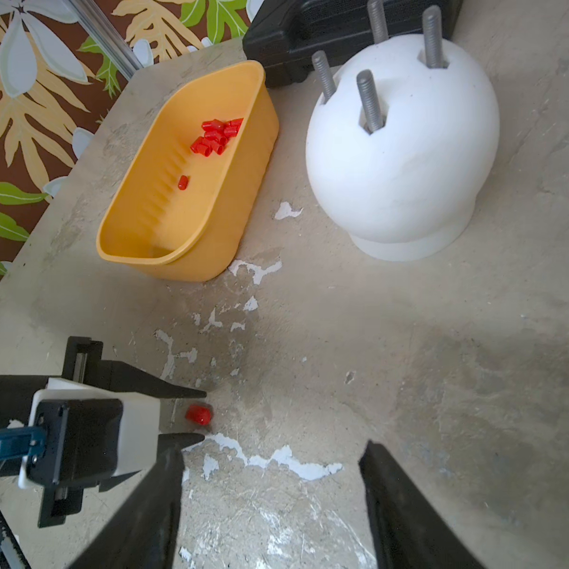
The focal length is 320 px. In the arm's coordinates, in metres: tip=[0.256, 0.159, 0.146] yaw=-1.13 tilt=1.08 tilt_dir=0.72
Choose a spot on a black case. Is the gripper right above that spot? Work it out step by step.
Black case: at (294, 28)
Where the gripper would land: (373, 480)
Error right in the image ≈ -0.010 m
Error up in the image ≈ 0.412 m
Image right, in the arm's axes = (cos(yaw), sin(yaw)) = (cos(-1.13), sin(-1.13)) = (0.427, -0.904)
Image up, in the arm's axes = (-sin(yaw), cos(yaw)) = (0.904, 0.427)
Move = error right × image right + error up × image up = -0.010 × (0.427, -0.904) + 0.412 × (0.904, 0.427) = (0.368, 0.185) m
New position = tip + move = (0.256, 0.159) + (0.368, 0.185) = (0.624, 0.344) m
Length of the move = √(0.368² + 0.185²) = 0.412 m
Lined up (within 0.02 m)? 0.412 ≥ 0.02, so no
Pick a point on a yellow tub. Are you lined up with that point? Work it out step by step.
Yellow tub: at (170, 232)
Where the gripper would land: (373, 480)
Error right in the image ≈ -0.209 m
Error up in the image ≈ 0.252 m
Image right, in the arm's axes = (cos(yaw), sin(yaw)) = (cos(-1.13), sin(-1.13)) = (0.427, -0.904)
Image up, in the arm's axes = (-sin(yaw), cos(yaw)) = (0.904, 0.427)
Move = error right × image right + error up × image up = -0.209 × (0.427, -0.904) + 0.252 × (0.904, 0.427) = (0.139, 0.297) m
New position = tip + move = (0.256, 0.159) + (0.139, 0.297) = (0.395, 0.456) m
Length of the move = √(0.139² + 0.297²) = 0.328 m
Lined up (within 0.02 m)? 0.328 ≥ 0.02, so no
